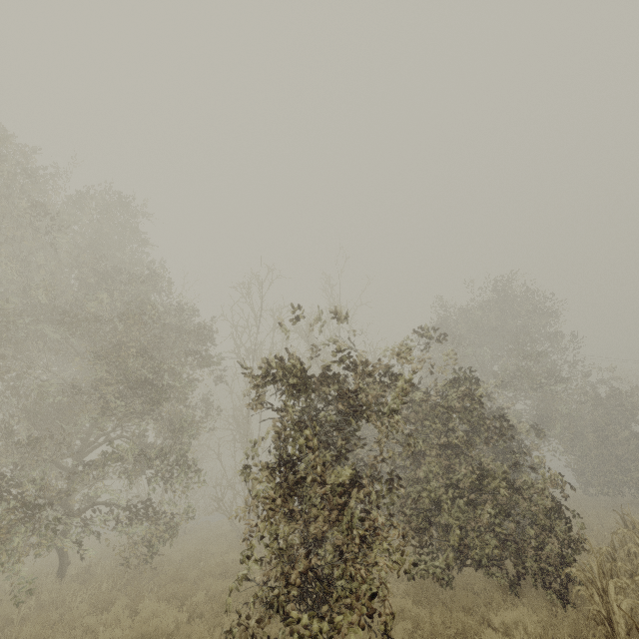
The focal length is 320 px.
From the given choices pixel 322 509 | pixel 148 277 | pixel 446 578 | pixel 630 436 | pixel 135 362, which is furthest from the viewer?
pixel 630 436

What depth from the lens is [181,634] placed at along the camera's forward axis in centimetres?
638

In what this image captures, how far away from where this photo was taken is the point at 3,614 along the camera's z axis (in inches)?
309

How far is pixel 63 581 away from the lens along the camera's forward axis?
33.2ft

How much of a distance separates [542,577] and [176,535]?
1064cm

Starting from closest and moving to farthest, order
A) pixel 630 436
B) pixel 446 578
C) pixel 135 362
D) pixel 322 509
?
pixel 322 509, pixel 446 578, pixel 135 362, pixel 630 436

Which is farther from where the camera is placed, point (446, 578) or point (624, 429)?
point (624, 429)

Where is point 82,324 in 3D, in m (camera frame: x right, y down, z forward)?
(-7.67, 0.18, 10.33)

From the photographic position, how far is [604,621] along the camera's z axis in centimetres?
465

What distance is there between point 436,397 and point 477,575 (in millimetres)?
5234

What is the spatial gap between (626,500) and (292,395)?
929 inches

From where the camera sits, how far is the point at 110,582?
31.3 feet

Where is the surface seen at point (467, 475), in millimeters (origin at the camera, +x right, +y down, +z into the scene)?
(3488, 3676, 7516)

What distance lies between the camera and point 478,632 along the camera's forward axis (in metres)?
5.68

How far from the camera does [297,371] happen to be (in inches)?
196

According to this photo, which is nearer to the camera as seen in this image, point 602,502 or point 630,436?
point 630,436

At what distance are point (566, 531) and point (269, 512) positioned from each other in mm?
7074

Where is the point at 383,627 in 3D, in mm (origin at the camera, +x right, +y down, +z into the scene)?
(873, 4176, 4332)

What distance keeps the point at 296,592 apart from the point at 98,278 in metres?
12.8

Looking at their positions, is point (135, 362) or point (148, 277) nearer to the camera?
point (135, 362)

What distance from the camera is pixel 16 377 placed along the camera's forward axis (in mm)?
11234

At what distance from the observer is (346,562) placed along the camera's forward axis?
4465 mm

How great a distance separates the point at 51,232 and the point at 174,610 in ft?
36.2
